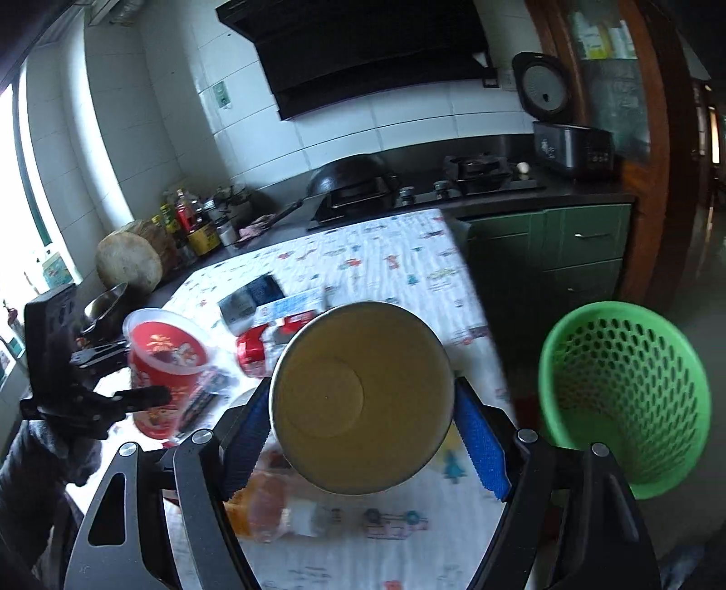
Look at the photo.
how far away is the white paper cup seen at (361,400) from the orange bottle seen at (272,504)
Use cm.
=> It comes to 16.0 centimeters.
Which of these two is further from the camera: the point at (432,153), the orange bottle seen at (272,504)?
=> My answer is the point at (432,153).
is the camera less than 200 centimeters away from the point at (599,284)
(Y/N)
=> Y
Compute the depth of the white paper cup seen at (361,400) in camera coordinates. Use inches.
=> About 3.7 inches.
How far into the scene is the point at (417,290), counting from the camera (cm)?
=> About 40.2 centimeters from the camera.
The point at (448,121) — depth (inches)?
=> 36.8 inches.
